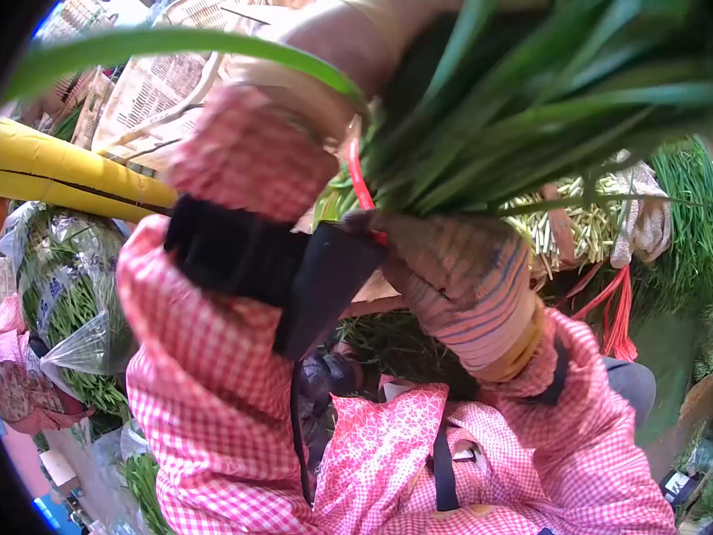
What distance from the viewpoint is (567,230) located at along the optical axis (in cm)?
29.5

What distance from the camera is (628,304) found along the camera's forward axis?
0.347m

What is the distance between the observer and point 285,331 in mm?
125

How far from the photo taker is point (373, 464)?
0.946 feet

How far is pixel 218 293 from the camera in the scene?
4.10 inches

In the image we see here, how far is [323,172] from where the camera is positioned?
0.112 m

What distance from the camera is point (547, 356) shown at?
0.444ft

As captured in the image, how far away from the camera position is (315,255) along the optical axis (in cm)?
12.0

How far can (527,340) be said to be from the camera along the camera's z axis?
0.427ft

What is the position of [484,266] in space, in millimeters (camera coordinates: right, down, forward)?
(55, -1, 109)
